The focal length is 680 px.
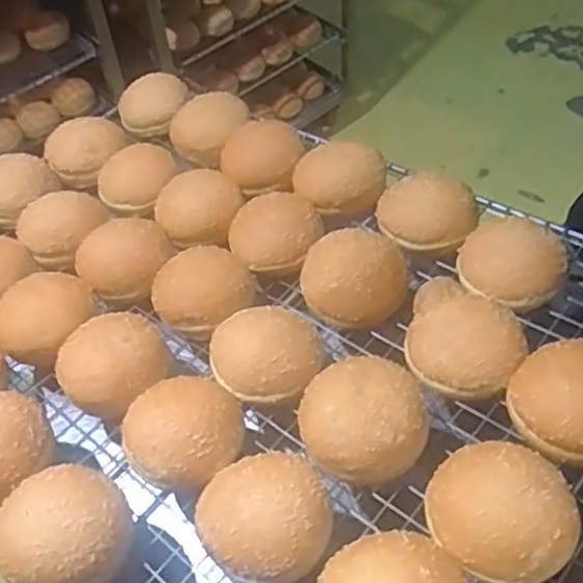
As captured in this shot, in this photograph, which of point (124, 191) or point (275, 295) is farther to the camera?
point (124, 191)

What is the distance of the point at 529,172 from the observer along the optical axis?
2105mm

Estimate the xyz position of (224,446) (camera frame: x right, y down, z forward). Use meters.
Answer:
(-0.052, 0.118, 0.525)

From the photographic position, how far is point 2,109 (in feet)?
4.911

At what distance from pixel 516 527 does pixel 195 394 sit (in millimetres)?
252

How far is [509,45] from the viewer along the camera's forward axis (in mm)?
2513

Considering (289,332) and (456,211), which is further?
(456,211)

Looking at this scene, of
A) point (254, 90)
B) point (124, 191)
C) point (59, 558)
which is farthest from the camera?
point (254, 90)

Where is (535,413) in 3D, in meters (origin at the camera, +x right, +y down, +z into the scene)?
(0.173, 0.087, 0.490)

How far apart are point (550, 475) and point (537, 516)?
0.032m

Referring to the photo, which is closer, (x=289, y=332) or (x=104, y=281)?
(x=289, y=332)

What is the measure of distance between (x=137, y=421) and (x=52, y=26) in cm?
120.1

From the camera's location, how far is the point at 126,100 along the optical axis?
86.1cm

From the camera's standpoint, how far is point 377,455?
48.7cm

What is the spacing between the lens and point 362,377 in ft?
1.692

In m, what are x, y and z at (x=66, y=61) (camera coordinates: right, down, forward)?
(-0.497, -0.506, 1.495)

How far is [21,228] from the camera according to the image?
0.742m

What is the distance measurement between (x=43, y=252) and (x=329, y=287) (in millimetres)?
324

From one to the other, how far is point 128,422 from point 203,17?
1.425 metres

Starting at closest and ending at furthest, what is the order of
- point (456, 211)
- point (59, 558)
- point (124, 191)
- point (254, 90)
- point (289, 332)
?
point (59, 558)
point (289, 332)
point (456, 211)
point (124, 191)
point (254, 90)

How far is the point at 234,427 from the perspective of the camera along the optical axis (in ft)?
1.756

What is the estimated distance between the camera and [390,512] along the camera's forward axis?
501mm

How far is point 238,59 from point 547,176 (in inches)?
38.96
